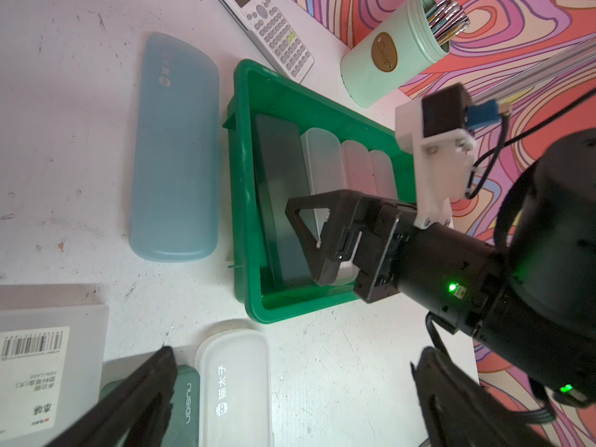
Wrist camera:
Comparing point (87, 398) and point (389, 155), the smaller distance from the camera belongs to point (87, 398).
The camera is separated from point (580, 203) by 4in.
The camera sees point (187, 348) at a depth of 9in.
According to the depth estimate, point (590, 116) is 22in from the camera.
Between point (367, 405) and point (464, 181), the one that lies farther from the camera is point (367, 405).
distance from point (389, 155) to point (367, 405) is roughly 16in
